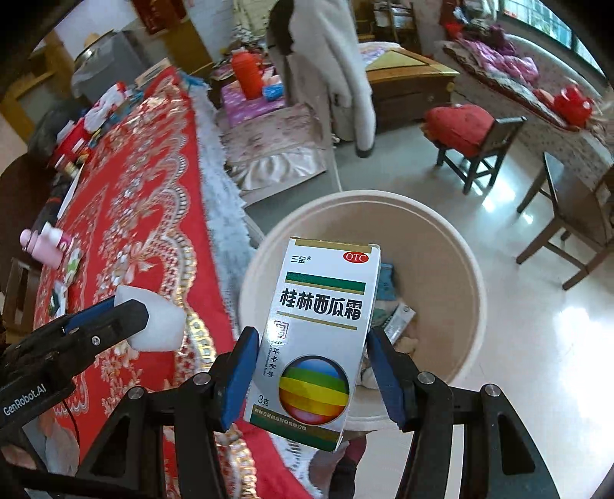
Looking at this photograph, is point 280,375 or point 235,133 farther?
point 235,133

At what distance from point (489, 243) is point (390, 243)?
3.103 feet

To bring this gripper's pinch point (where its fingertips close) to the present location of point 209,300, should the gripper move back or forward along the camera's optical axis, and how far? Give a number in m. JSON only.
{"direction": "forward", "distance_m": 0.103}

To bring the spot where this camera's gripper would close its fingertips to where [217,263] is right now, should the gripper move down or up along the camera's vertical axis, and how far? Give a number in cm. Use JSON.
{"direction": "up", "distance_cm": 4.9}

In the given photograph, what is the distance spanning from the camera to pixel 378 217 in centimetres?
29.7

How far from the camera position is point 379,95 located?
102.9 cm

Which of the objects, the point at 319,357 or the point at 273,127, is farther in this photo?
the point at 273,127

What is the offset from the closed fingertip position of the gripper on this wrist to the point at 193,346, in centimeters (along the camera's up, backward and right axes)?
(-3.3, -6.9, -11.1)

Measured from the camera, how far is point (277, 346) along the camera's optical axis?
0.110m

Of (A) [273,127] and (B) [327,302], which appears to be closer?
(B) [327,302]

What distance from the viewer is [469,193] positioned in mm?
1027

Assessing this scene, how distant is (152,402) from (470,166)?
1288 millimetres

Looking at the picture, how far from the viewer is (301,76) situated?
61.1 centimetres

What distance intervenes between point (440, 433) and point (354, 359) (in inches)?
2.13

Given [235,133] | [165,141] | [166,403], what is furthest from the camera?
[235,133]

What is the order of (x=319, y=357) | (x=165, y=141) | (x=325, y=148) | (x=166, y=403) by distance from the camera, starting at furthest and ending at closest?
1. (x=325, y=148)
2. (x=165, y=141)
3. (x=319, y=357)
4. (x=166, y=403)

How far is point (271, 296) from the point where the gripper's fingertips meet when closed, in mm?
183

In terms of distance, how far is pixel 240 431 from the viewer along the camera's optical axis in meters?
0.168

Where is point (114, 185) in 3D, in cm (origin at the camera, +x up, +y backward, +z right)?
(21.6, -40.9, -48.2)

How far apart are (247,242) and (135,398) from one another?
419mm

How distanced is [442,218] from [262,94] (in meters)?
1.235

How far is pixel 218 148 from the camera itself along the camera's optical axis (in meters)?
0.587

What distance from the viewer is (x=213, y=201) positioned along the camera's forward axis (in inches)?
14.01

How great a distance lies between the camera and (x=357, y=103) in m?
0.516

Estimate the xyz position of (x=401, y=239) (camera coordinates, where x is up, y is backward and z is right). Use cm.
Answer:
(4.7, -31.4, 13.1)

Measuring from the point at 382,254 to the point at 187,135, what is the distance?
0.460m

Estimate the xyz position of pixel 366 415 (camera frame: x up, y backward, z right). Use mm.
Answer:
(-135, -192, 54)
